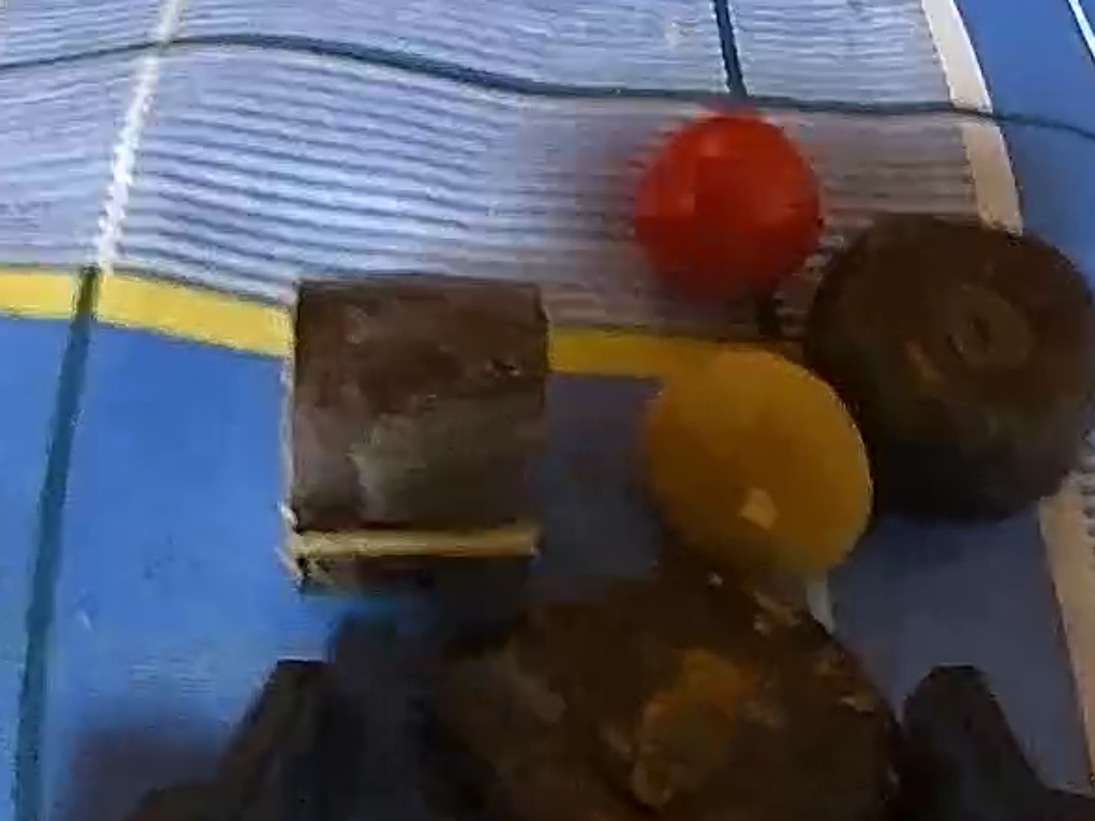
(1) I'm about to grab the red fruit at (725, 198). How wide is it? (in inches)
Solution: 1.0 in, roughly.
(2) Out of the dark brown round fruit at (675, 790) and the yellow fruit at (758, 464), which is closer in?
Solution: It looks like the dark brown round fruit is nearer.
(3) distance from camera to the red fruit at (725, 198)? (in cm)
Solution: Estimated at 14.8 cm.
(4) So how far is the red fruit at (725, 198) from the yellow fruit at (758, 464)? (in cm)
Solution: roughly 3.9 cm
